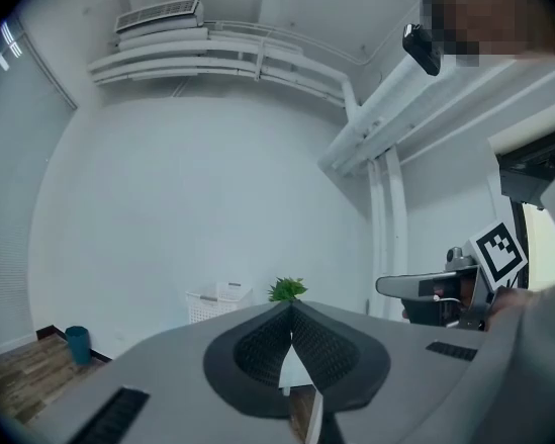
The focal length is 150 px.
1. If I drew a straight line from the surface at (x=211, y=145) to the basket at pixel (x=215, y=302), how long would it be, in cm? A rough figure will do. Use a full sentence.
The direct distance between the surface at (x=211, y=145) and the basket at pixel (x=215, y=302) works out to 121 cm.
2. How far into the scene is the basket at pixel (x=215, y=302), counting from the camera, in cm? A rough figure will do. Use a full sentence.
Relative to the camera, the basket at pixel (x=215, y=302) sits at a depth of 59 cm.
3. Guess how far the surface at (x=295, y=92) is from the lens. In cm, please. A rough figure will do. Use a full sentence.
Relative to the camera, the surface at (x=295, y=92) sits at a depth of 156 cm.
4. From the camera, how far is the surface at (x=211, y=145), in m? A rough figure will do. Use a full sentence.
The range from the camera to the surface at (x=211, y=145) is 1.20 m.
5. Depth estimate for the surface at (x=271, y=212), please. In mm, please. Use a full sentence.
The depth of the surface at (x=271, y=212) is 1194 mm.
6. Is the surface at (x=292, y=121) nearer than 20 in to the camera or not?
no
